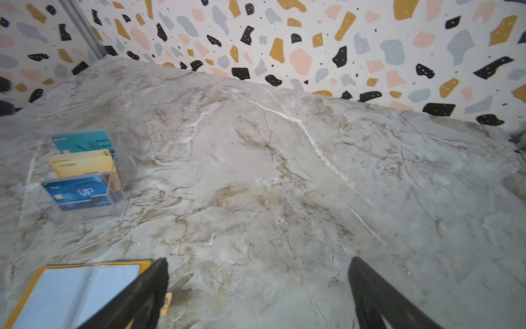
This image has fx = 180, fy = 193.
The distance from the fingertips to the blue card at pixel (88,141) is 36.4 cm.
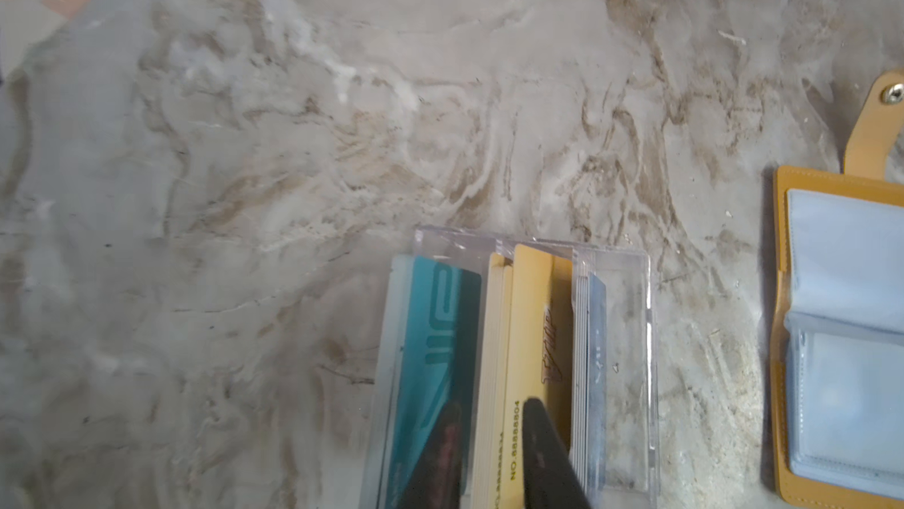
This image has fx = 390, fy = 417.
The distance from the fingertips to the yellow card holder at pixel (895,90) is 26.5 cm.
